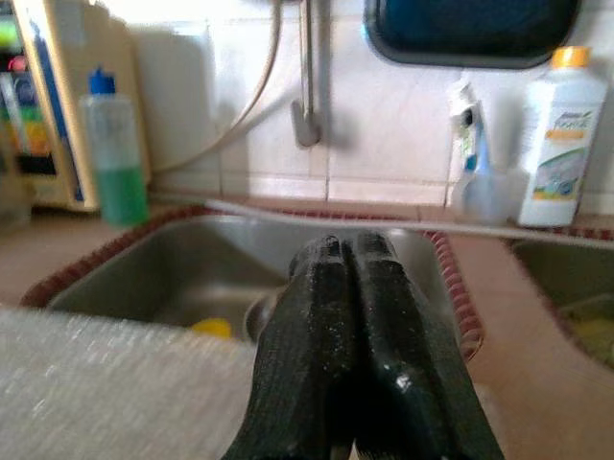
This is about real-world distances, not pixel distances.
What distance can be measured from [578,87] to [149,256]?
1.944ft

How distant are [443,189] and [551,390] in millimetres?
394

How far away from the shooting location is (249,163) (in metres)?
0.66

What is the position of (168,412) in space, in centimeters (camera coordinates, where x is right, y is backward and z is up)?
(-7.9, -21.7, -10.6)

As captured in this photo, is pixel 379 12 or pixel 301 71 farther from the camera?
pixel 301 71

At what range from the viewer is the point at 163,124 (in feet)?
2.17

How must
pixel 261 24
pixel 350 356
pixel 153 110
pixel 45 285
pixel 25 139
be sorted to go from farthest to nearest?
pixel 153 110 > pixel 261 24 > pixel 25 139 > pixel 45 285 > pixel 350 356

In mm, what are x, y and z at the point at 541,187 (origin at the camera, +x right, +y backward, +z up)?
(311, -506, 51)

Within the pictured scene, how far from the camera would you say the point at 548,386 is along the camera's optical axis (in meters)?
0.26

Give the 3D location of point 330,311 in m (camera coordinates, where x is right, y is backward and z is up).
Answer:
(0.004, -0.064, -0.014)

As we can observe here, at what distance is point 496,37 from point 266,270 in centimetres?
45.7

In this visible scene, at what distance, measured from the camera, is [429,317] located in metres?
0.07

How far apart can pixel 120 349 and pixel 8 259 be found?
0.912ft

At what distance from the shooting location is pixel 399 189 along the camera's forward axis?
0.62 m

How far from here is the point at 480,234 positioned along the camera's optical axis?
50.2 centimetres

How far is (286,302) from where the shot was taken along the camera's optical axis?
71 mm

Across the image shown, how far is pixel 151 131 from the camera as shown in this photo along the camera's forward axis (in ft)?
2.20

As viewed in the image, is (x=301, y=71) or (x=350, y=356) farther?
(x=301, y=71)

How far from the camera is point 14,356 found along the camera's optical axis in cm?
26.1

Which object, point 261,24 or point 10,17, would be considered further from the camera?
point 261,24

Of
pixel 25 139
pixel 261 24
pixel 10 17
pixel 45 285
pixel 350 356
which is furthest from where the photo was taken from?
pixel 261 24

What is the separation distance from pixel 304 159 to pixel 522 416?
1.575ft

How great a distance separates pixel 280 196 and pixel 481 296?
1.255ft
